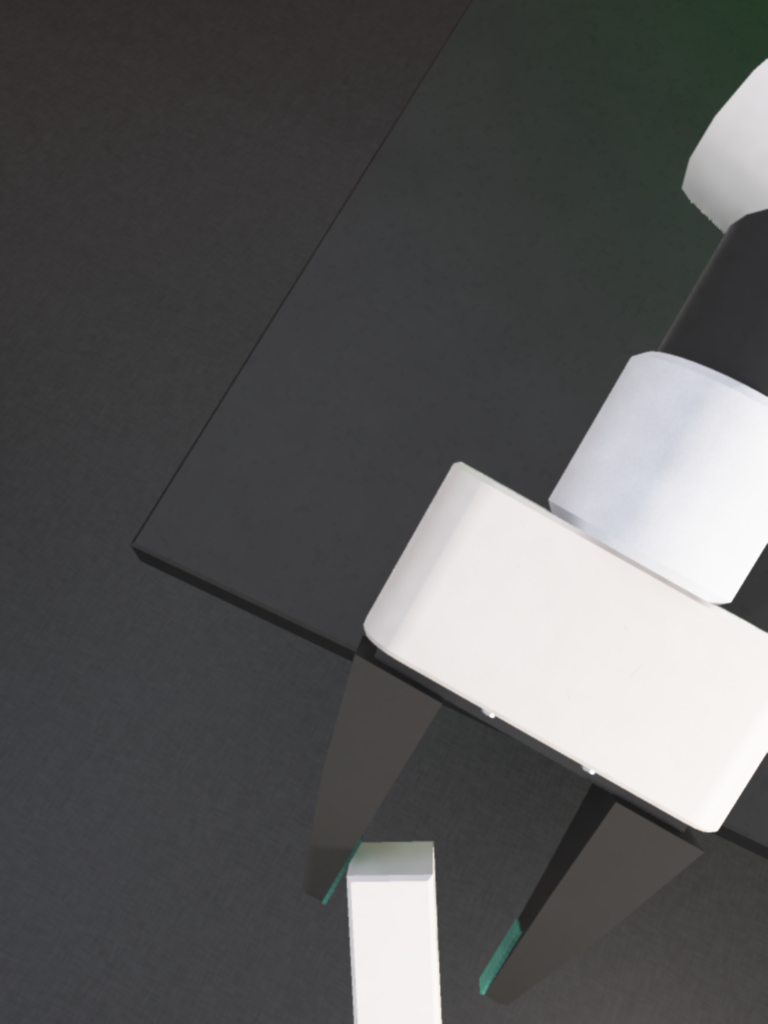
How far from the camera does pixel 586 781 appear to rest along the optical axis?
118.3 cm

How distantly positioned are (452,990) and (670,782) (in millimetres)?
957

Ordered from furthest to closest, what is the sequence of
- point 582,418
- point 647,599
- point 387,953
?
1. point 582,418
2. point 387,953
3. point 647,599

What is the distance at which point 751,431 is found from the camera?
0.808ft

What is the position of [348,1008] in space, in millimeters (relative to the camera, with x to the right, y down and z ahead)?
(-42, 586, 1077)

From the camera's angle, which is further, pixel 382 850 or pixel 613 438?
pixel 382 850

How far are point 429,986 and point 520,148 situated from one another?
1.673ft

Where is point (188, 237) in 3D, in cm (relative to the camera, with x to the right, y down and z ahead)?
(-32.2, -45.2, 150.3)

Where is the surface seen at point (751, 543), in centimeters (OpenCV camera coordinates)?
(10.4, 0.9, 25.7)

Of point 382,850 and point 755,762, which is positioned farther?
point 382,850

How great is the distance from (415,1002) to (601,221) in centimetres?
47.0

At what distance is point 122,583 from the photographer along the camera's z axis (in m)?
1.271

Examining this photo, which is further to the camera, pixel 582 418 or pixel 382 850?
pixel 582 418

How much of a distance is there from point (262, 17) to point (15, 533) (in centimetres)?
107.8

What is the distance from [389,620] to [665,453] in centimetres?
9.2

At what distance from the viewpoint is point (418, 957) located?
282 millimetres

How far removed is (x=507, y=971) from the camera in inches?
11.39

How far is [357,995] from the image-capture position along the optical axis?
285 millimetres

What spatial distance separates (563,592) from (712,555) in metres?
0.042

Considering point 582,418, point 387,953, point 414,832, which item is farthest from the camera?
point 414,832

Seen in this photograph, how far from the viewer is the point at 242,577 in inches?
19.10

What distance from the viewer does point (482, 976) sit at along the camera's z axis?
29.7 centimetres

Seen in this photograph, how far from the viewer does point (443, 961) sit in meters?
1.098
